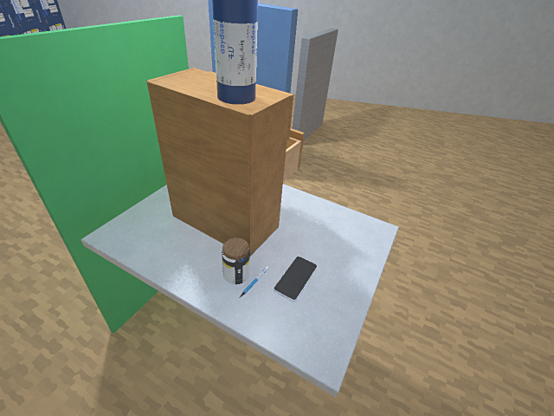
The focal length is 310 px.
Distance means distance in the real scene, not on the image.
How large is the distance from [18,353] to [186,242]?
949 millimetres

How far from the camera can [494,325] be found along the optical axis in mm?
1479

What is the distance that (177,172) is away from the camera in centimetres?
88.2

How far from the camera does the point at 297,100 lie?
251.8 cm

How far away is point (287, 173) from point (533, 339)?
145.4cm

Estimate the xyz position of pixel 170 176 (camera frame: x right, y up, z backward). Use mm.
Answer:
(-316, 94, -911)

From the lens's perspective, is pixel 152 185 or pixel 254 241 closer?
pixel 254 241

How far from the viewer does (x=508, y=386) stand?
1263mm

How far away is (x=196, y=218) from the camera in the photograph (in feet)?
3.130

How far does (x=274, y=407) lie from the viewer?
1.146 meters

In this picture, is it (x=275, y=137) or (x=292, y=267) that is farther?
(x=292, y=267)

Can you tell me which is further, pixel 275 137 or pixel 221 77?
pixel 275 137

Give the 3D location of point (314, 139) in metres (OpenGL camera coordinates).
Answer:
(0.356, 0.642, -2.893)

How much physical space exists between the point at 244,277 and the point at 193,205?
27.6 centimetres

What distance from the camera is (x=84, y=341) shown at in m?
1.290

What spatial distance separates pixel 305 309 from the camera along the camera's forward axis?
786 mm

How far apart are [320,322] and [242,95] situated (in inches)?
22.36
